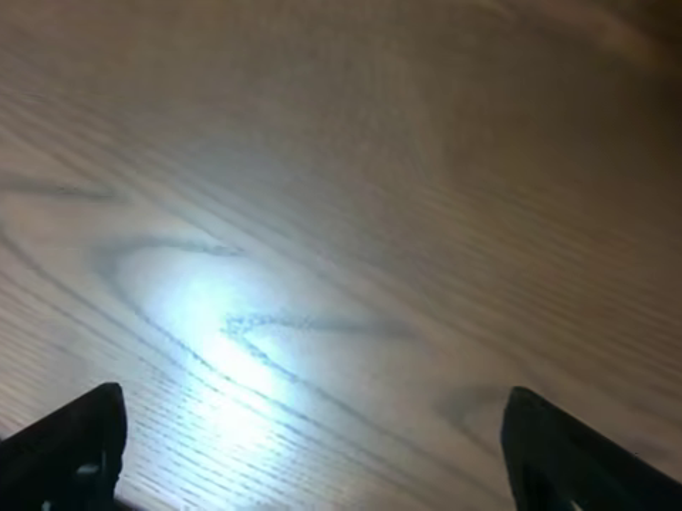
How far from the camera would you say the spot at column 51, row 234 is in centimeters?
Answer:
28.4
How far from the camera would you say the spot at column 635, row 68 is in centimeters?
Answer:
24.6
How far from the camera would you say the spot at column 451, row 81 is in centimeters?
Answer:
25.3
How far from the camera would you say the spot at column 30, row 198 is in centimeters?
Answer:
28.1
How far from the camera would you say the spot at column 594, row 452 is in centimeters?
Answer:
7.1
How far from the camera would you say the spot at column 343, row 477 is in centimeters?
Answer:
29.5
